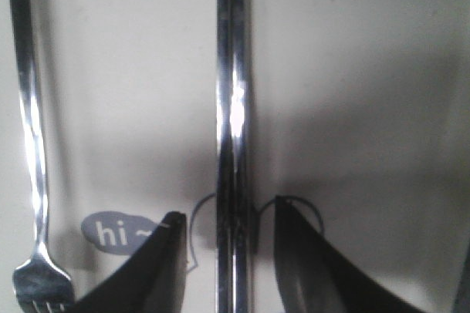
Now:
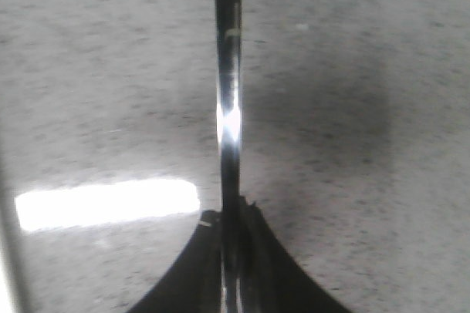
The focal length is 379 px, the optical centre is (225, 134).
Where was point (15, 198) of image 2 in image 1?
out of view
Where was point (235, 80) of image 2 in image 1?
moved
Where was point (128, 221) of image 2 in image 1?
out of view
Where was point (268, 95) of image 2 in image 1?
out of view
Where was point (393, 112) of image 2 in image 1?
out of view
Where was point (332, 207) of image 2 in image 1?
out of view
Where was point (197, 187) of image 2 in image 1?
out of view
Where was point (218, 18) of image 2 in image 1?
moved
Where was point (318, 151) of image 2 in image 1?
out of view
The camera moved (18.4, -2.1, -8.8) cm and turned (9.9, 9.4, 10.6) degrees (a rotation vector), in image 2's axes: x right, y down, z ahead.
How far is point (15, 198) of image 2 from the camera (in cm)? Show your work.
Match in image 1: out of view, so can't triangulate
Depth by eye ≈ 21.5 cm
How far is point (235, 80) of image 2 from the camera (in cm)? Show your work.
Match in image 1: it moved, so can't triangulate
Depth by eye ≈ 8.6 cm
